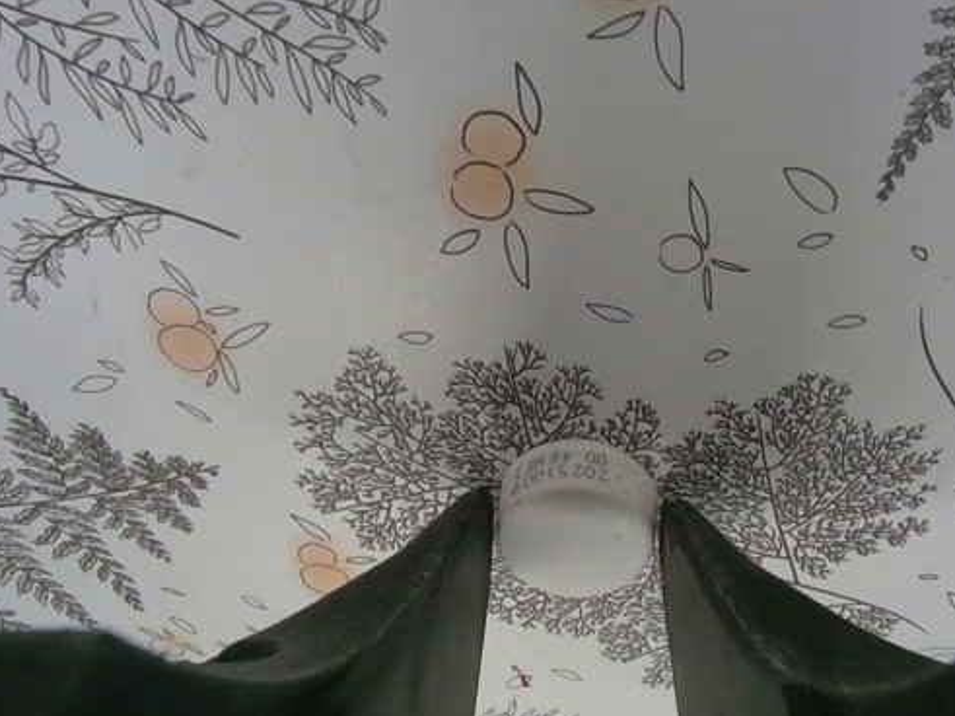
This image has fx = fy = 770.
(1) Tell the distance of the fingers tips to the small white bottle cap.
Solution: Around 0.6 in.
